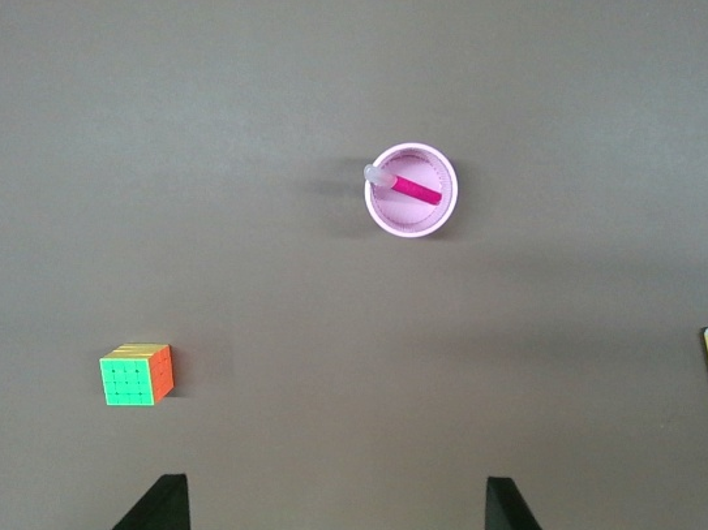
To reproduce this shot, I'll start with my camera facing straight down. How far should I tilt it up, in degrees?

9

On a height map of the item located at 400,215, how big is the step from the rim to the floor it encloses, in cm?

9.1

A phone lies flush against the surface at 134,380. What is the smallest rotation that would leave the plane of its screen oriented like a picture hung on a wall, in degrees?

89

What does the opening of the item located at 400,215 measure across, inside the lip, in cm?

8.1

